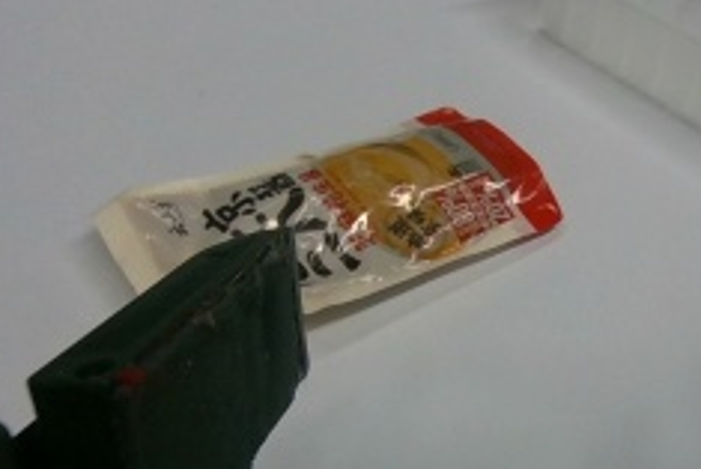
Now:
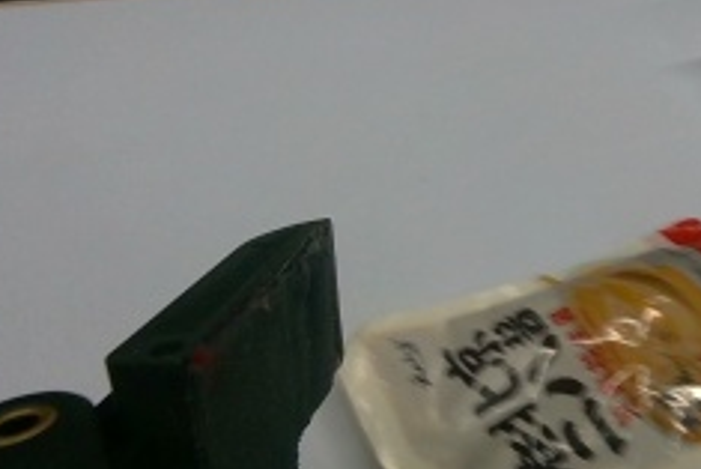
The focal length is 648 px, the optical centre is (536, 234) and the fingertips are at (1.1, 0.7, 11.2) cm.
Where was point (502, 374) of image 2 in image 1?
[252, 220]
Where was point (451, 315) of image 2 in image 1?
[214, 185]
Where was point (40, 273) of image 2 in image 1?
out of view
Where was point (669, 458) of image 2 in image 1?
[398, 272]
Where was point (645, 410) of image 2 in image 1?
[379, 238]
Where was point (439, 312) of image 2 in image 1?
[203, 183]
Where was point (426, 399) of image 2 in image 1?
[181, 244]
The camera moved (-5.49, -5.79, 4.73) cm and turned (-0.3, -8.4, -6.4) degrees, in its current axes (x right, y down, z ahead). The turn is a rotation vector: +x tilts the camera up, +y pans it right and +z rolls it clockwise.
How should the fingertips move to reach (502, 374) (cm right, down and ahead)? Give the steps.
In image 1: (252, 220)
Lens distortion: small
Without the rotation = (252, 220) rotated by (0.3, 8.4, 6.4) degrees = (362, 193)
Parallax in y = 193 − 374 = -181 px
Pixels from centre = 193 − 234 = -41 px
Depth = (focal length × move down − pixels from centre × move ahead) ÷ parallax = (648 × (-5.79) − (-41) × 4.73) ÷ (-181) = (-3751.92 − (-193.93)) ÷ (-181) = -3557.99 ÷ (-181) = 19.7 cm
Right of the camera = (x − centre x) × depth ÷ focal length = (502 − 536) × 19.7 ÷ 648 = -1.0 cm
Down from the camera = (y − centre y) × depth ÷ focal length = (374 − 234) × 19.7 ÷ 648 = 4.3 cm
From the fingertips = (right, down, depth) − fingertips = (-1.0, 4.3, 19.7) − (1.1, 0.7, 11.2) = (-2.1, 3.6, 8.5) cm
Between the fingers? no
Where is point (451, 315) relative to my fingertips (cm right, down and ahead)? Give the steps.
In image 1: (214, 185)
Lens distortion: small
Without the rotation = (214, 185) rotated by (0.3, 8.4, 6.4) degrees = (332, 156)
Parallax in y = 156 − 315 = -159 px
Pixels from centre = 156 − 234 = -78 px
Depth = (focal length × move down − pixels from centre × move ahead) ÷ parallax = (648 × (-5.79) − (-78) × 4.73) ÷ (-159) = (-3751.92 − (-368.94)) ÷ (-159) = -3382.98 ÷ (-159) = 21.3 cm
Right of the camera = (x − centre x) × depth ÷ focal length = (451 − 536) × 21.3 ÷ 648 = -2.8 cm
Down from the camera = (y − centre y) × depth ÷ focal length = (315 − 234) × 21.3 ÷ 648 = 2.7 cm
From the fingertips = (right, down, depth) − fingertips = (-2.8, 2.7, 21.3) − (1.1, 0.7, 11.2) = (-3.9, 2.0, 10.1) cm
Between the fingers? no
